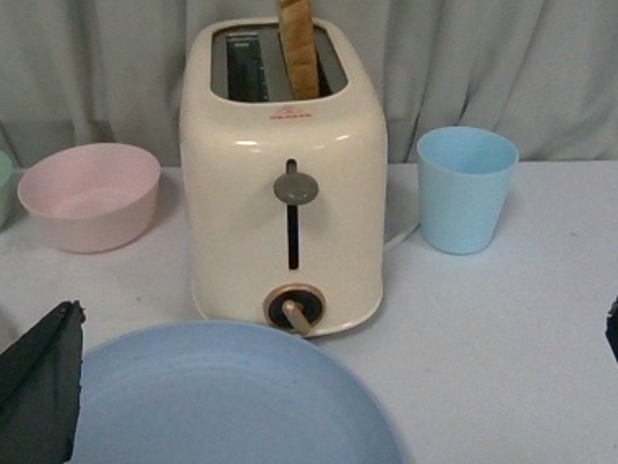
<question>From the camera's view, the space between the light blue cup and the toaster lies on which side of the toaster, right or left?</question>
<answer>right</answer>
<question>If the arm was aimed at the light blue cup but stopped at the toaster, on which side of its target did it miss, right or left?</question>
<answer>left</answer>
